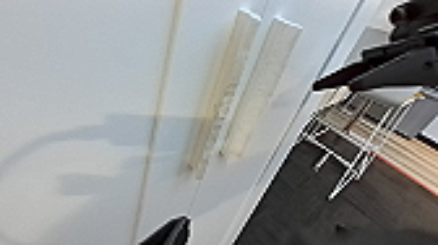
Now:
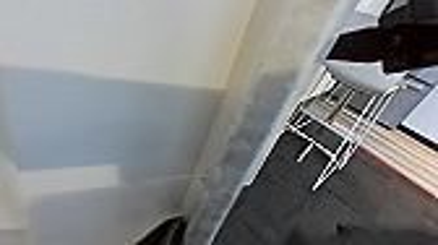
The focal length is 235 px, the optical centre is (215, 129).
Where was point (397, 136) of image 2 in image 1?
[417, 147]
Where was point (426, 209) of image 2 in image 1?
out of view
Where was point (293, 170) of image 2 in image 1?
[309, 179]
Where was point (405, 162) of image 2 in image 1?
[424, 173]
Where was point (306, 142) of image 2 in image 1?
[323, 152]
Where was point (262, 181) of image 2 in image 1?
[279, 188]
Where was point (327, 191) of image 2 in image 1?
[344, 200]
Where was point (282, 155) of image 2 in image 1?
[298, 163]
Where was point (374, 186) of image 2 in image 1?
[392, 196]
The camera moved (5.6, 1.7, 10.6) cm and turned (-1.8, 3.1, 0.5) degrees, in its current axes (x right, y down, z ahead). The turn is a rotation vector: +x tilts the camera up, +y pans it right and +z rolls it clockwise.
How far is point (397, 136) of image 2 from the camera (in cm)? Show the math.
In image 1: (417, 147)
Lens distortion: small
Corrected for the turn = (417, 147) rotated by (1.8, -3.1, -0.5) degrees = (396, 137)
Parallax in x = 396 - 397 = -1 px, too small to triangulate
Depth by eye ≈ 289.0 cm
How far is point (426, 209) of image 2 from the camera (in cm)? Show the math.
In image 1: out of view, so can't triangulate
Depth by eye ≈ 182.4 cm
